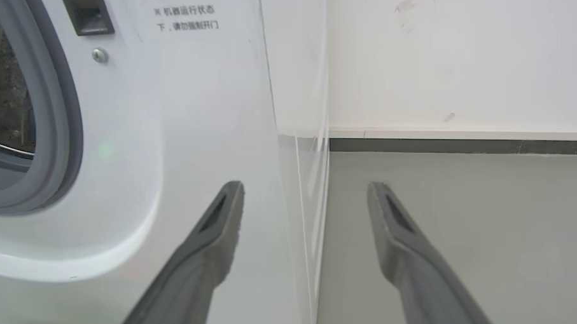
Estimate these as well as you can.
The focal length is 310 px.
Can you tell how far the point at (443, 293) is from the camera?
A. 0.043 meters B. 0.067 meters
B

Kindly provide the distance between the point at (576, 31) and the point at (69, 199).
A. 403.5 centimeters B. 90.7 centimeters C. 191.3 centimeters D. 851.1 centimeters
B

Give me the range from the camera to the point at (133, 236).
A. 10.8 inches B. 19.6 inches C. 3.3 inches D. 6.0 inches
A

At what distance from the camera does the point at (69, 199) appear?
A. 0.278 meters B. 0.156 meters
A

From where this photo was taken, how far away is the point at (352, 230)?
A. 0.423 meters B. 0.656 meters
B

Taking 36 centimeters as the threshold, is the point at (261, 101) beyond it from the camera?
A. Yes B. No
B

